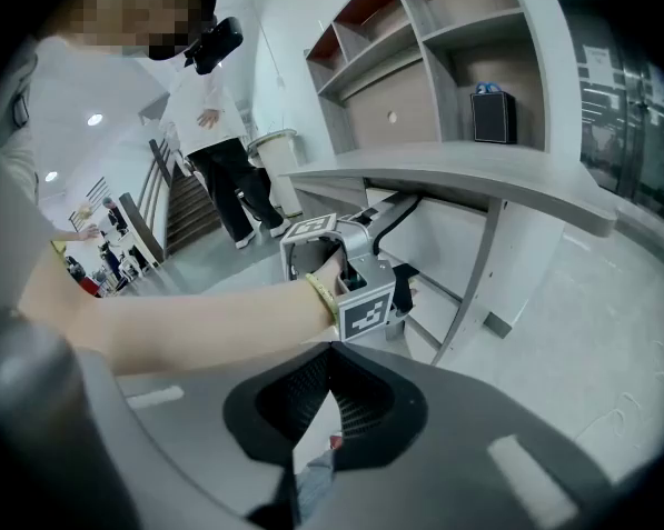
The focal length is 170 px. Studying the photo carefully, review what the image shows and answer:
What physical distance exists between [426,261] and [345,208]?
2.569 feet

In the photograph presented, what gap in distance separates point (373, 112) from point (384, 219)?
2.424 feet

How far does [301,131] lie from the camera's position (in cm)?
131.8

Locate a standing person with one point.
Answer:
(216, 129)

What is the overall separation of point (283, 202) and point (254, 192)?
0.461 metres

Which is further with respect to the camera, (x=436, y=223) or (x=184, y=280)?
(x=184, y=280)

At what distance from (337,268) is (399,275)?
104mm

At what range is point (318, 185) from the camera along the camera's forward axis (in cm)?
45.9

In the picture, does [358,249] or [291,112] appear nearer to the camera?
[358,249]

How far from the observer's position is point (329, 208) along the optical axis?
2.941ft

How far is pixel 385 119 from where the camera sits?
1.797 ft

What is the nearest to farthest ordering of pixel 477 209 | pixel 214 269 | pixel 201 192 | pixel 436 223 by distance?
pixel 477 209 → pixel 436 223 → pixel 214 269 → pixel 201 192

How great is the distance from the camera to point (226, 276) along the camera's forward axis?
1014mm

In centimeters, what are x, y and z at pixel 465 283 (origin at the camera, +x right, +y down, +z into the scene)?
(16.4, 2.4, 17.4)

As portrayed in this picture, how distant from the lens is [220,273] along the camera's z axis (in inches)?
41.91

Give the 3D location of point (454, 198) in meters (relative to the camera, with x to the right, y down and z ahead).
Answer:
(0.130, -0.071, 0.148)

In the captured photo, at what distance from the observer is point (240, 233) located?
4.068 ft

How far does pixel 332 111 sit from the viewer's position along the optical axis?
67.3 centimetres
